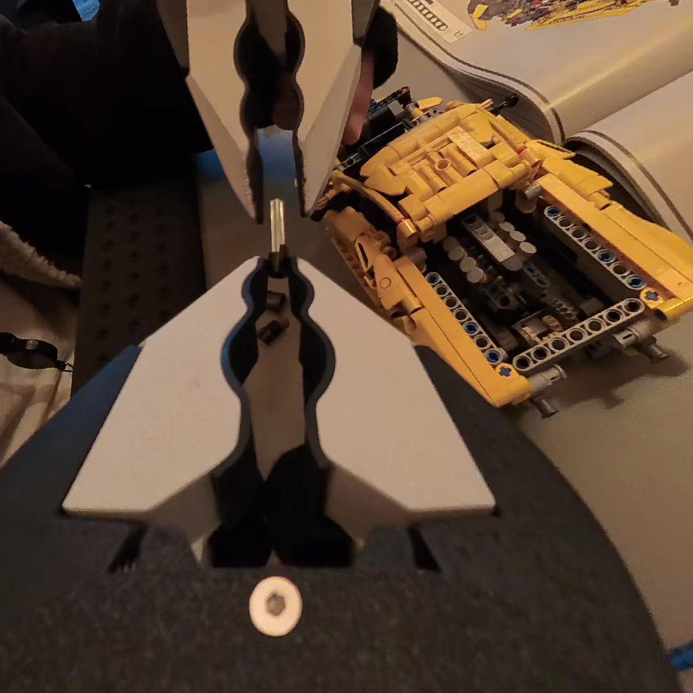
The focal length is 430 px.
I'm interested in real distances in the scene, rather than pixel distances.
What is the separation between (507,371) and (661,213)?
0.116 metres

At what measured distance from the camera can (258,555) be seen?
9.02 inches

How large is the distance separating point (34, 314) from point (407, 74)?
14.54 inches

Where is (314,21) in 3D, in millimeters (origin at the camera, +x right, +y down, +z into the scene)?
(-13, -123, 152)

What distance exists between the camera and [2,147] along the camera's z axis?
0.279 metres

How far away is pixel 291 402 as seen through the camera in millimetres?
260

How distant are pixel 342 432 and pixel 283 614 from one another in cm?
3.0

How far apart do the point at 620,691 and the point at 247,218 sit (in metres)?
0.327

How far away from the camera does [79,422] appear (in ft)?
0.237

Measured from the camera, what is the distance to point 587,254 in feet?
0.685

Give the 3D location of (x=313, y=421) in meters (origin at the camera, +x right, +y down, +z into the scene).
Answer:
(-0.007, 0.013, 0.079)

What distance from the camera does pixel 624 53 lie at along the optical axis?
26.5 centimetres

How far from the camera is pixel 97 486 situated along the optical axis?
0.064 meters

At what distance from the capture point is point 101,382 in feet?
0.264

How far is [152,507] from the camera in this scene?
0.205 ft

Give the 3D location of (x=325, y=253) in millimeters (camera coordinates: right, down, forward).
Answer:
(-18, -66, 299)
